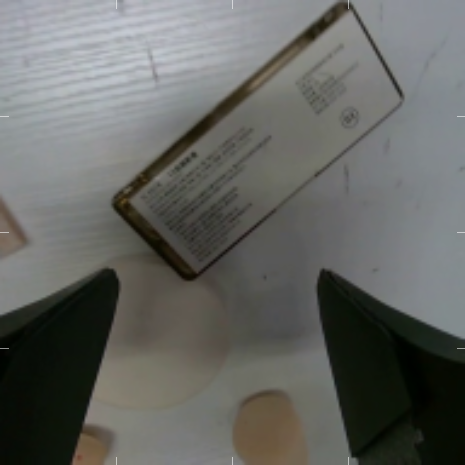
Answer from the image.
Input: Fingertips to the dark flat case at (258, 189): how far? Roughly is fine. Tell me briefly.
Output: About 0.05 m.
